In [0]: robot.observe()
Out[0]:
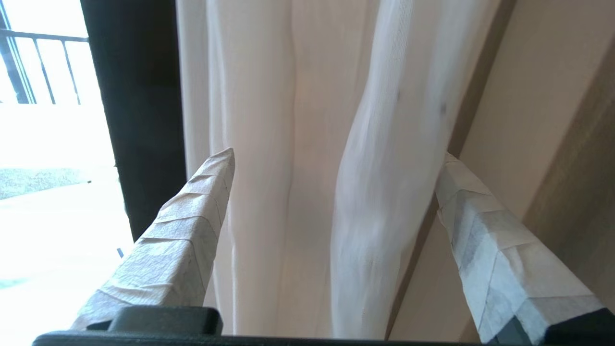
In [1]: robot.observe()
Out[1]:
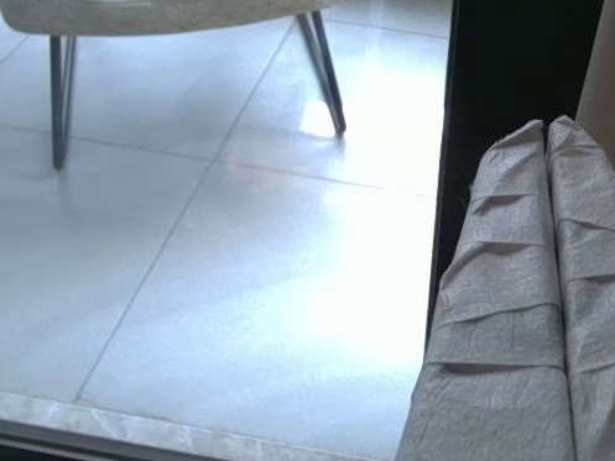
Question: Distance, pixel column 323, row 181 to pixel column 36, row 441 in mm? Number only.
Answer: 673

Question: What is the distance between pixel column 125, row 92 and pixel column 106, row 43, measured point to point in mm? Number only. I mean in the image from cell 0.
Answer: 50

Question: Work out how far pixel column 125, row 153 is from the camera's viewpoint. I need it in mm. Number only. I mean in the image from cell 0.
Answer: 362

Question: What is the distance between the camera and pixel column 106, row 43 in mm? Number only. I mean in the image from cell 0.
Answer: 302

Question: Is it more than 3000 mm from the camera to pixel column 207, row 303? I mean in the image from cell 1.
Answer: nope

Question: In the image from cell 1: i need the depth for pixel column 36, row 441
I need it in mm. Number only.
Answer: 1287

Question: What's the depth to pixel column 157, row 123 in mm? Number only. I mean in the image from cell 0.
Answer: 352

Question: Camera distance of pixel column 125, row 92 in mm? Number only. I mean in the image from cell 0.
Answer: 329

